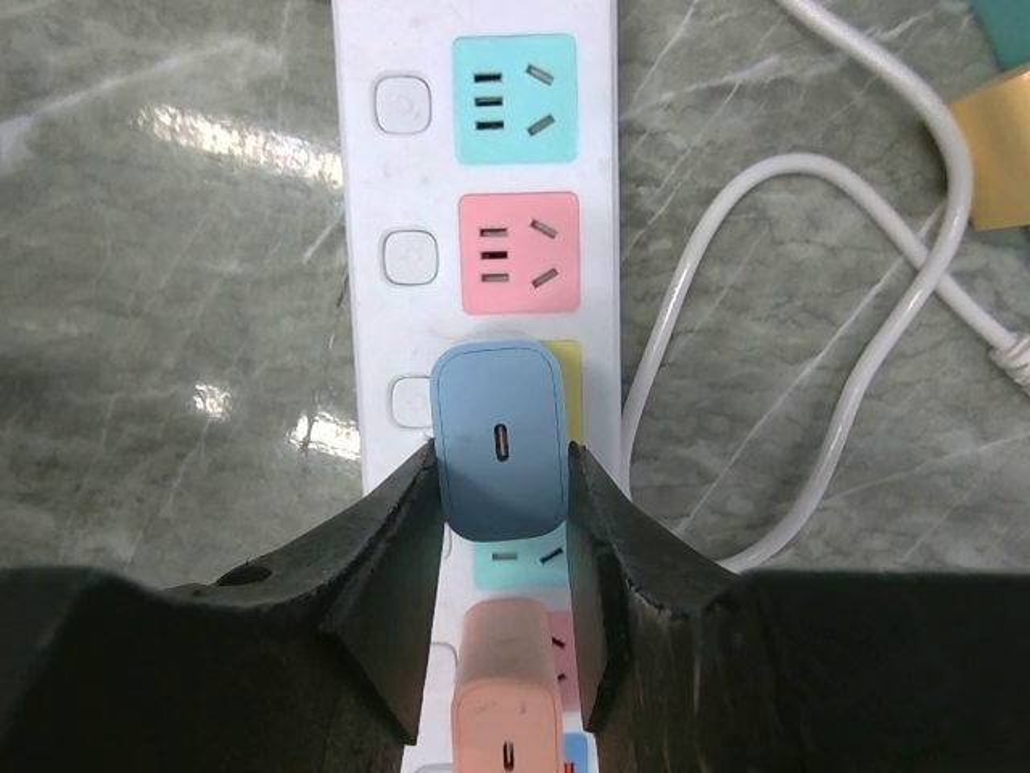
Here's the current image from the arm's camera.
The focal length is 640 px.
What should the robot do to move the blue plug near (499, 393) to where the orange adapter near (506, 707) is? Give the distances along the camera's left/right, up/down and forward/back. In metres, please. 0.001 right, then 0.077 down, then 0.024 forward
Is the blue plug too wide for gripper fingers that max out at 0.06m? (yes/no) no
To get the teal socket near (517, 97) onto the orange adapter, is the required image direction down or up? down
